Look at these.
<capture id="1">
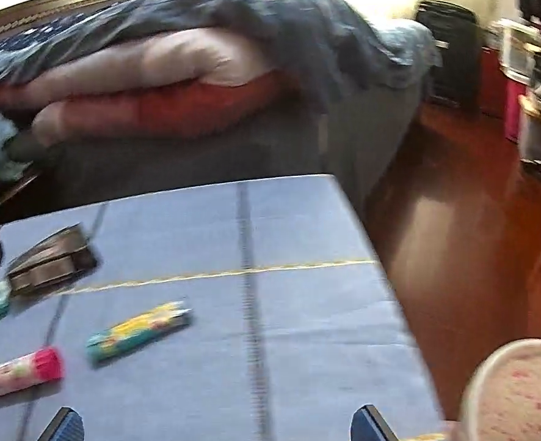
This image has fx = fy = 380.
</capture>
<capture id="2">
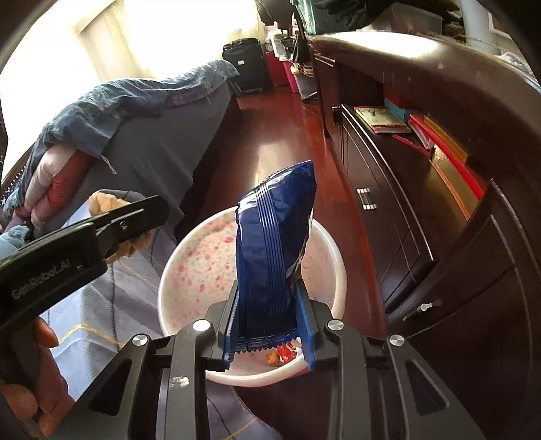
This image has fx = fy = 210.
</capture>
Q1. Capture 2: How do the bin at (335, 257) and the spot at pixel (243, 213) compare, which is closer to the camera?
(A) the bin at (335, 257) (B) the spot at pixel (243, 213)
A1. B

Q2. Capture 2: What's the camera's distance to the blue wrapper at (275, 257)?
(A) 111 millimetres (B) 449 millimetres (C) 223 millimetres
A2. A

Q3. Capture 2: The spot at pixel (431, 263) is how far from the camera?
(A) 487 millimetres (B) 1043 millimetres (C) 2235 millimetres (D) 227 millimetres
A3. D

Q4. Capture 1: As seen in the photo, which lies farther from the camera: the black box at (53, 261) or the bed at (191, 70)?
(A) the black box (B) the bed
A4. B

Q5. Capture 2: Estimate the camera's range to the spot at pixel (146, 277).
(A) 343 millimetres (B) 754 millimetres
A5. A

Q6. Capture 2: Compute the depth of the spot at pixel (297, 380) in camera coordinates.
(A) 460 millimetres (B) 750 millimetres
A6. A

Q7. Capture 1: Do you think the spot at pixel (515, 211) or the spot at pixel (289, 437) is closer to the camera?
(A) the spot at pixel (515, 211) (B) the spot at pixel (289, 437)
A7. B

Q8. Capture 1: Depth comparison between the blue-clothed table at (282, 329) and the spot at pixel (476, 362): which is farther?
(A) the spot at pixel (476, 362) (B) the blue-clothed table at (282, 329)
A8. A

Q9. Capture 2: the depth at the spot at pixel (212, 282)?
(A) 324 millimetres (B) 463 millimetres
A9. A

